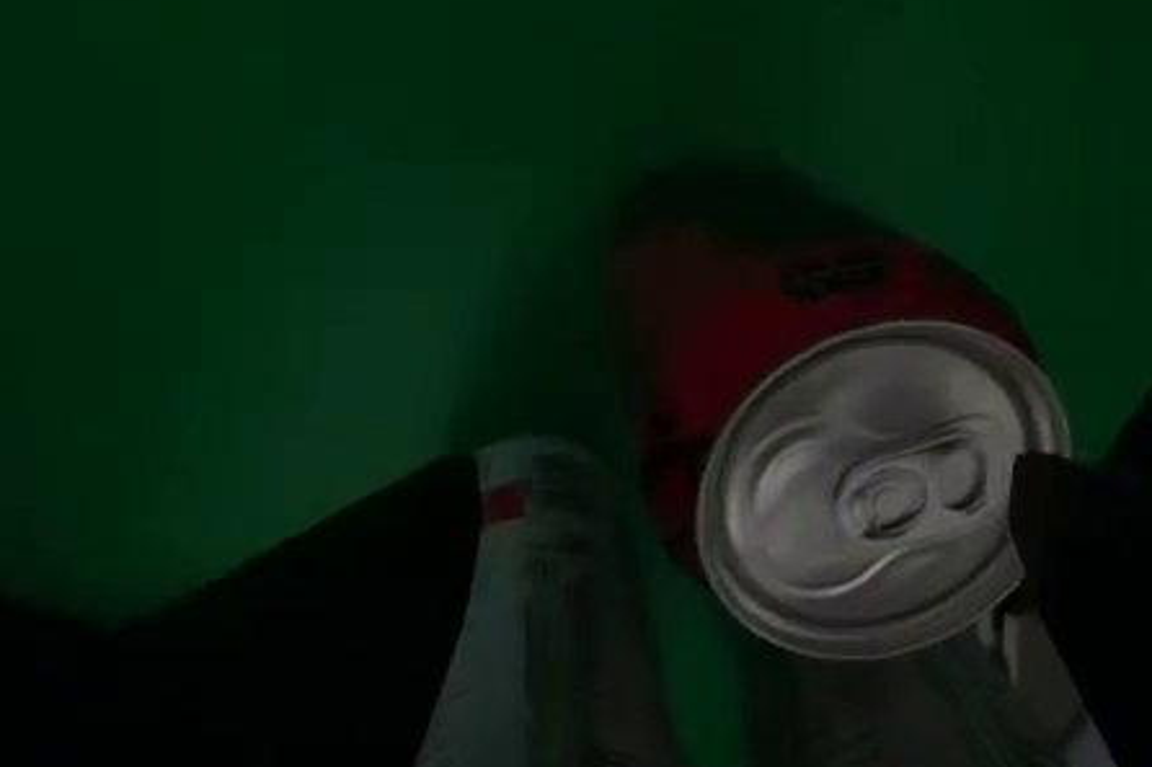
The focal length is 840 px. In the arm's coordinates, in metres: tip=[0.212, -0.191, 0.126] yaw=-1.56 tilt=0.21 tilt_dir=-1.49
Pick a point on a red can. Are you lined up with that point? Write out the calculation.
Red can: pixel (887, 489)
Where the gripper would land: (727, 474)
Gap right in the image ≈ 0.023 m
Gap up in the image ≈ -0.004 m
Image right, in the arm's axes = (cos(yaw), sin(yaw)) = (cos(-1.56), sin(-1.56)) = (0.011, -1.000)
Image up, in the arm's axes = (-sin(yaw), cos(yaw)) = (1.000, 0.011)
Move = gap right · image right + gap up · image up = 0.023 · (0.011, -1.000) + (-0.004) · (1.000, 0.011) = (-0.004, -0.023) m
New position = tip + move = (0.212, -0.191) + (-0.004, -0.023) = (0.208, -0.214) m
Distance to move = √((-0.004)² + (-0.023)²) = 0.023 m
Lined up (within 0.02 m)? 0.023 ≥ 0.02, so no
